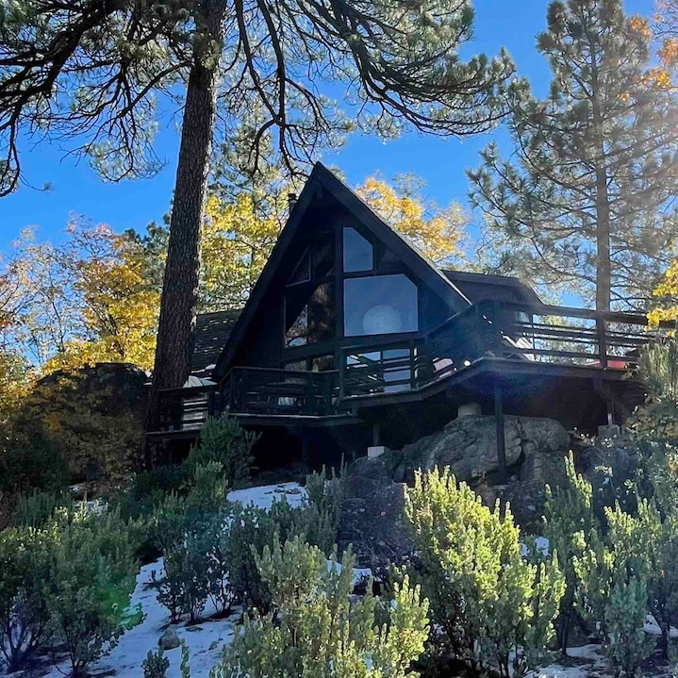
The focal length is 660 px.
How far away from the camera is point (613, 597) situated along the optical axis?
4346 mm

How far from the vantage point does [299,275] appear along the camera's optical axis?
18.8 metres

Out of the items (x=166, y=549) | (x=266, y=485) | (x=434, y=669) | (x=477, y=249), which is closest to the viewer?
(x=434, y=669)

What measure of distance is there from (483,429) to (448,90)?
25.4 ft

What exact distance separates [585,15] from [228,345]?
15256mm

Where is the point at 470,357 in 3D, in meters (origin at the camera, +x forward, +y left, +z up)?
(12.03, -2.45, -0.36)

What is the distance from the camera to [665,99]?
16.7m

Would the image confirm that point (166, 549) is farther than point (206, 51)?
No

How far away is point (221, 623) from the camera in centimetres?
666

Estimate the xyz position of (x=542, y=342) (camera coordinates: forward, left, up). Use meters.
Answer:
(17.04, -5.43, -0.11)

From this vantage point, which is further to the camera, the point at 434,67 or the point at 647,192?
the point at 647,192

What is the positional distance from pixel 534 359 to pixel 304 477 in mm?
5280

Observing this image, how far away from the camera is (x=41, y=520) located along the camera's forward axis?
27.3 ft

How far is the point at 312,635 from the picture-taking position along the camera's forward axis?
3253 millimetres

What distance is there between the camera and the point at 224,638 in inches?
239

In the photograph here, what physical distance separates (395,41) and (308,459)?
9.67 m

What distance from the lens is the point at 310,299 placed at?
59.8 feet

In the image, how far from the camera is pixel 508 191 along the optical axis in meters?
20.8

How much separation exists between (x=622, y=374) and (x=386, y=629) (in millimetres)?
9847

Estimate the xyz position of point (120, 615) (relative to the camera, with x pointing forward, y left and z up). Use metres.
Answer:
(6.05, 1.93, -2.48)

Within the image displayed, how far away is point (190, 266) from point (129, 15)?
555 cm

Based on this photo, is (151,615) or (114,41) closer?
(151,615)

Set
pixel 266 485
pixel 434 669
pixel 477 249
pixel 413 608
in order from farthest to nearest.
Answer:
1. pixel 477 249
2. pixel 266 485
3. pixel 434 669
4. pixel 413 608
